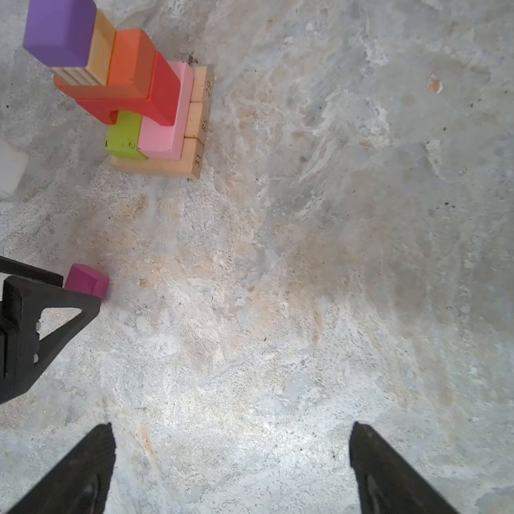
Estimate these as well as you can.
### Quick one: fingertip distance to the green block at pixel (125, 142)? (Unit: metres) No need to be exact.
It's 0.20 m.

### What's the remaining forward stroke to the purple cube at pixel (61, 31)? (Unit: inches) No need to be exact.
5 in along the approach axis.

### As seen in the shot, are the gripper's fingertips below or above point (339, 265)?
The gripper's fingertips appear below point (339, 265) in the shot.

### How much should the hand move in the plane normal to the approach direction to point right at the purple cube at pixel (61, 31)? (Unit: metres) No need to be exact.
You'd move 0.08 m left and 0.12 m up.

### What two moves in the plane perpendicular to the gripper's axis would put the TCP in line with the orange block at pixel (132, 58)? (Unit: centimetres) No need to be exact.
You'd move 5 cm left and 12 cm up.

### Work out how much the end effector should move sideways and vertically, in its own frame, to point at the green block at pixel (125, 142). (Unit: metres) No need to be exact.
The gripper should go 0.08 m left and 0.07 m up.

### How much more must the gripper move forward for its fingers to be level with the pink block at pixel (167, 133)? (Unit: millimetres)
It's 165 mm.

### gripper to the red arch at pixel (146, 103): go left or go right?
My answer: left.

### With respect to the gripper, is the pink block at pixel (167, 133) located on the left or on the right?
Looks like left.

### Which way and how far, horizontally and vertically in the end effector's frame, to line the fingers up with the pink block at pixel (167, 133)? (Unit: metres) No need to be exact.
The alignment correction needed for the pink block at pixel (167, 133) in the tool frame is 0.04 m left and 0.08 m up.

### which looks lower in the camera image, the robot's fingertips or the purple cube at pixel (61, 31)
In the camera image, the robot's fingertips appear lower than the purple cube at pixel (61, 31).

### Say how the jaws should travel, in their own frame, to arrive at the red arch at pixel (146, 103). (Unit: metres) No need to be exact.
The fingertips will meet the red arch at pixel (146, 103) after a gripper-frame move of 0.05 m left, 0.10 m up and 0.15 m forward.

